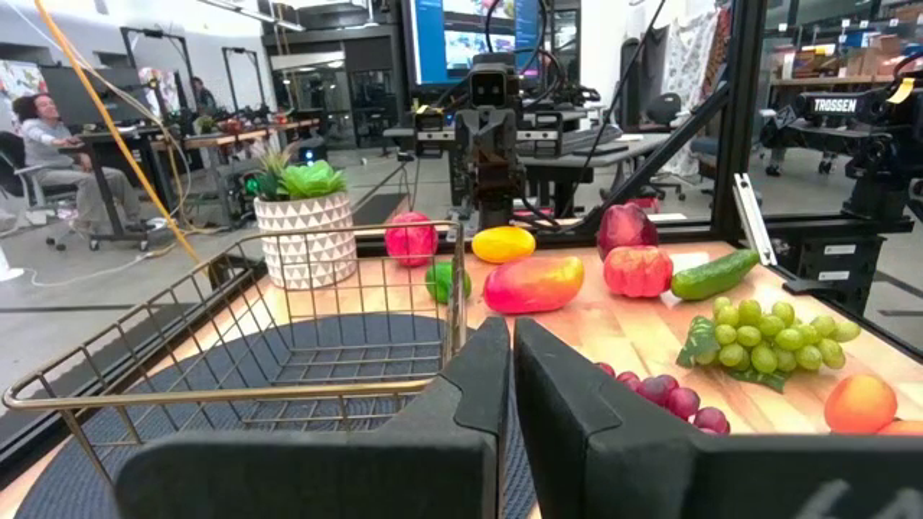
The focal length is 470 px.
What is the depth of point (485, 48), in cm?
153.1
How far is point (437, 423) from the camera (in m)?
0.061
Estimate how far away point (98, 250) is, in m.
3.998
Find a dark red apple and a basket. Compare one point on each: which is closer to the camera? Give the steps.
Dark red apple: pixel (626, 228), depth ≈ 60.5 cm
Basket: pixel (312, 359), depth ≈ 46.8 cm
Compare the depths: 46.8 < 60.5
Answer: basket
